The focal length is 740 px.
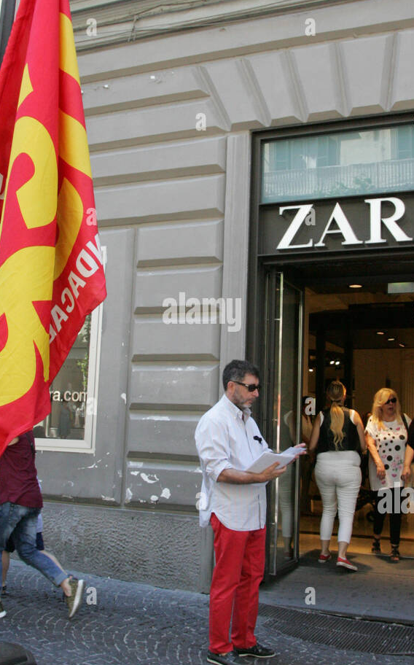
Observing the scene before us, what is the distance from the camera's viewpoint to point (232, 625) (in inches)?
204

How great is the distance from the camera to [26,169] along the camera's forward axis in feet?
9.26

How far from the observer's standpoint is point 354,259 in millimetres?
6703

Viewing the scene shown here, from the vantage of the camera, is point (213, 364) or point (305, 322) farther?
point (305, 322)

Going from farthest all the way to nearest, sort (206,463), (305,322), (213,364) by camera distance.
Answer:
(305,322), (213,364), (206,463)

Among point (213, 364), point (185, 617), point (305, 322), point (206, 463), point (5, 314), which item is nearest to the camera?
point (5, 314)

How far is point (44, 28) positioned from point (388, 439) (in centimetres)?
657

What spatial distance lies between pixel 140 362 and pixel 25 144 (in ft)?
14.9

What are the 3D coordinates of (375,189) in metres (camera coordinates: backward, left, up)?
(-6.66, -1.51, 1.28)

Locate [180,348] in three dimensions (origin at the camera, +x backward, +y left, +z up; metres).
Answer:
(-7.04, 0.25, -0.16)

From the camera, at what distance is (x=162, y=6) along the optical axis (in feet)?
25.1

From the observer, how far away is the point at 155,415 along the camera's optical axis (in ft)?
23.4

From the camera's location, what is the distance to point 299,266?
23.6 ft

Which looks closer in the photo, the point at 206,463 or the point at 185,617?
the point at 206,463

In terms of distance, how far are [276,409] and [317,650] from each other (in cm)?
246

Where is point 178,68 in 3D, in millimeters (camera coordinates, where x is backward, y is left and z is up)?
(-7531, 285, 2669)

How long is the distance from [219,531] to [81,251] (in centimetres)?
244

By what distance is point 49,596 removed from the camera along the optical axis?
6265 mm

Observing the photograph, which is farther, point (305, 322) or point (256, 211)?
point (305, 322)

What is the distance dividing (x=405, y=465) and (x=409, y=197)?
314cm

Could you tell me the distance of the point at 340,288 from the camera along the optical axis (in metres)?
10.9

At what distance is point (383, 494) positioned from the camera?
905 centimetres

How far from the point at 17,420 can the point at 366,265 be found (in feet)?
16.1
